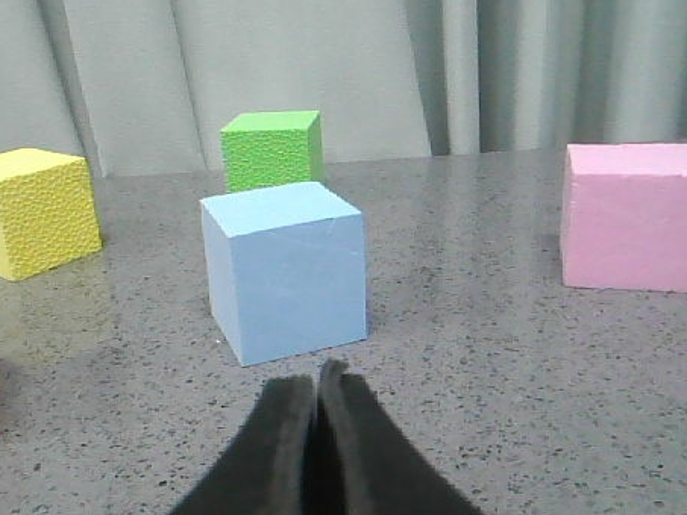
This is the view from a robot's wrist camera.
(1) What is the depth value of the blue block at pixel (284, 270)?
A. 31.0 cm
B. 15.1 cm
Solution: A. 31.0 cm
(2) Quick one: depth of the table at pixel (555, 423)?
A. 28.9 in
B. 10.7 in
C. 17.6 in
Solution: B. 10.7 in
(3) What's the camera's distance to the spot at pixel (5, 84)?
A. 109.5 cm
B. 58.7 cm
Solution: B. 58.7 cm
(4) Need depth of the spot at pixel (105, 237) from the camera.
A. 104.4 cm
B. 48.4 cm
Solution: B. 48.4 cm
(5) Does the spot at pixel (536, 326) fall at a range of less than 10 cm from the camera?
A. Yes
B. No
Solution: B. No
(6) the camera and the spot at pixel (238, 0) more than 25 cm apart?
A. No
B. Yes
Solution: B. Yes
